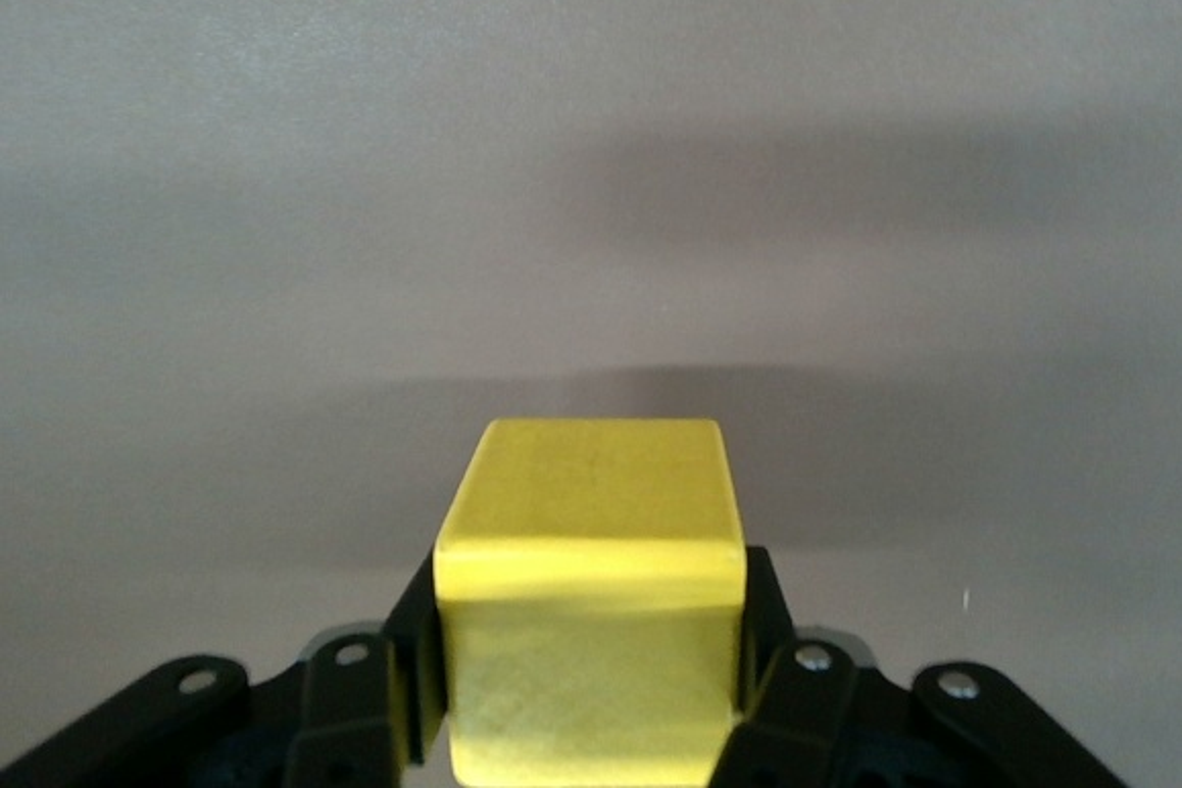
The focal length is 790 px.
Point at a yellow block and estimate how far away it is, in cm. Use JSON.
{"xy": [593, 537], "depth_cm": 12.5}
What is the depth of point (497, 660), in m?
0.126
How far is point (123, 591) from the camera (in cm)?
23.4
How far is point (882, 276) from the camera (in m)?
0.210
